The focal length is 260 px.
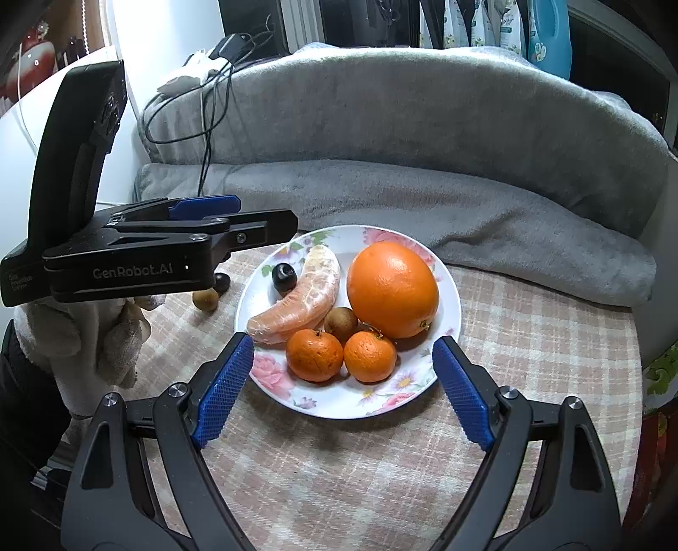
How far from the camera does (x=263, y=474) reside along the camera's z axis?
0.140 meters

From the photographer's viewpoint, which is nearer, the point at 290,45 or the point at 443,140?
the point at 443,140

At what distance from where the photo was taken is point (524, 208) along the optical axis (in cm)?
20.1

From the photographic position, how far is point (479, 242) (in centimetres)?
23.4

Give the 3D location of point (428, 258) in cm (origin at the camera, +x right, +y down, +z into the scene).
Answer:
(7.7, -0.8, 22.1)

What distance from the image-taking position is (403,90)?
0.655ft

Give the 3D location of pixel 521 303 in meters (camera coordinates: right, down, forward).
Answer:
(0.177, 0.035, 0.210)

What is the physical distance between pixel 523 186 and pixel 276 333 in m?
0.273

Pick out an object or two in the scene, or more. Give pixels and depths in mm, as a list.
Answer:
- small brown fruit (341, 324): 193 mm
- dark round fruit (285, 276): 218 mm
- white flowered plate (449, 293): 193 mm
- peeled citrus segment (305, 301): 206 mm

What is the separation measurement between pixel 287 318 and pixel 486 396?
151 mm

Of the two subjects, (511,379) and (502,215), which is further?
(502,215)

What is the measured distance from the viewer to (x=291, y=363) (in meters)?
0.169

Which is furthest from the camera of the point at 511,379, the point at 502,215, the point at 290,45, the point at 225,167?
the point at 290,45

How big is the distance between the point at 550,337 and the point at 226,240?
0.881ft

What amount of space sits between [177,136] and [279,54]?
28.19 inches

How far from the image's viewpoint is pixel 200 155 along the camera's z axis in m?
0.367

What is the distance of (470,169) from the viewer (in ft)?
0.755

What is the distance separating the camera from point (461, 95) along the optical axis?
179 mm
